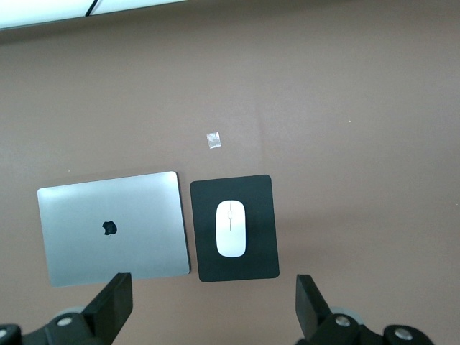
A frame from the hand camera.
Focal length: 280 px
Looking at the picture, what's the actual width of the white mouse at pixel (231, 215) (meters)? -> It's about 0.057 m across.
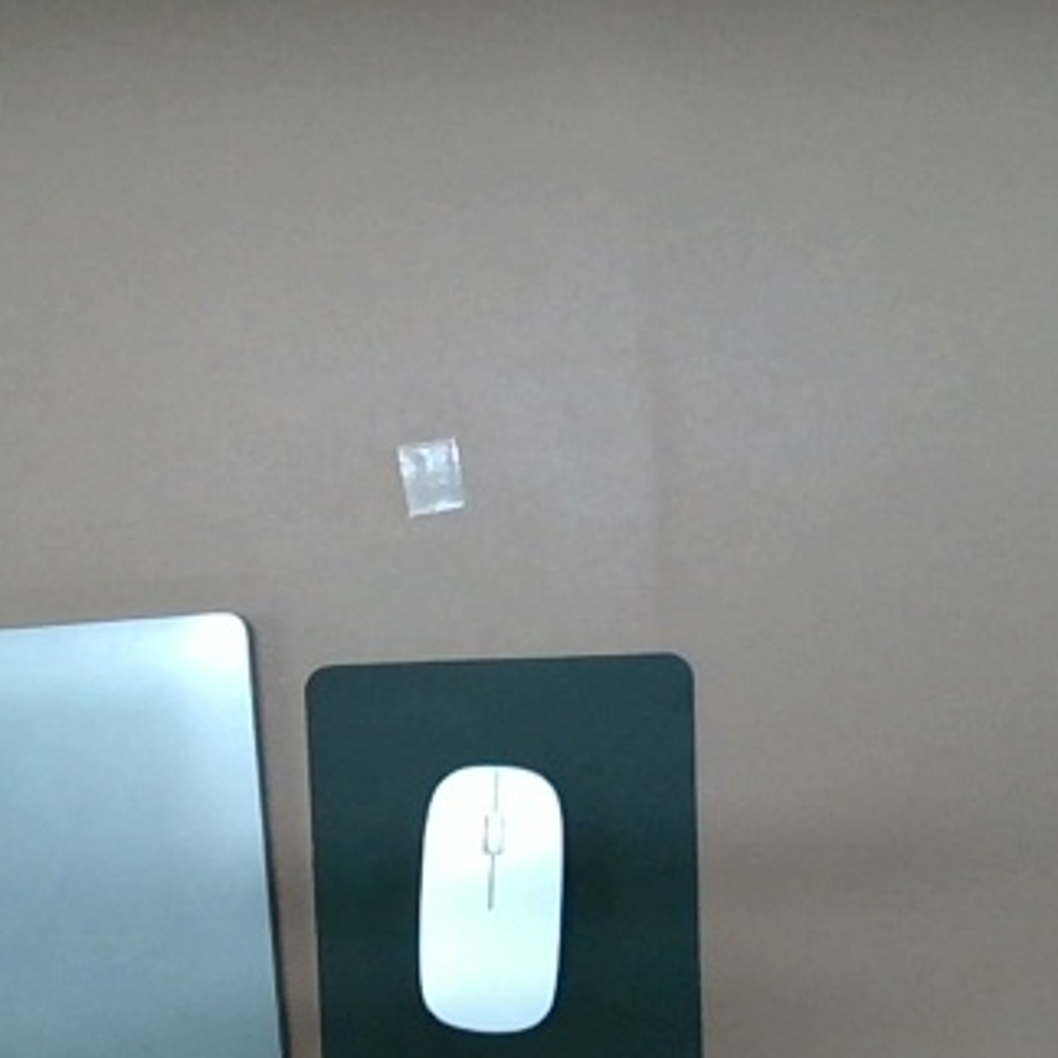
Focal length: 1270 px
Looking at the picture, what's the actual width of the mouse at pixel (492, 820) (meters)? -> It's about 0.057 m across.
